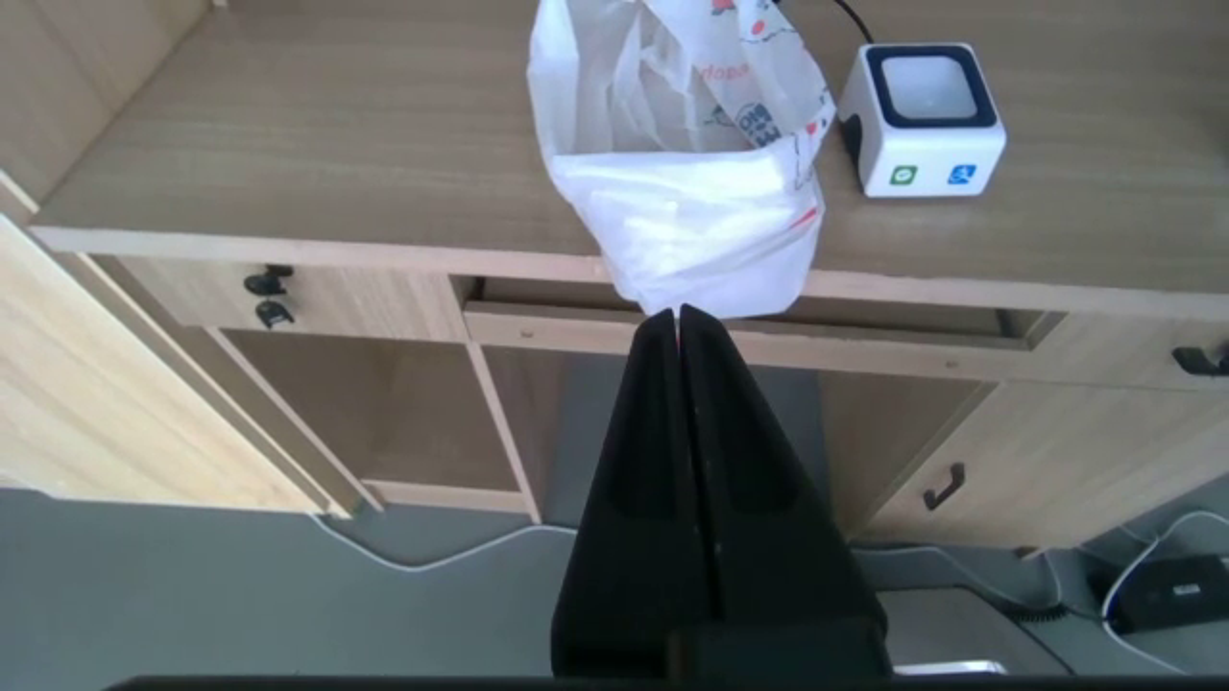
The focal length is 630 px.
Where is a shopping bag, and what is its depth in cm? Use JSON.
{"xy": [684, 173], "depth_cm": 35.7}
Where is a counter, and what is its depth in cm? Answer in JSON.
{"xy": [289, 116], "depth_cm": 52.6}
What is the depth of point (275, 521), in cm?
102.5
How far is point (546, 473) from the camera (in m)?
1.016
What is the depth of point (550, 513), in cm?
101.8
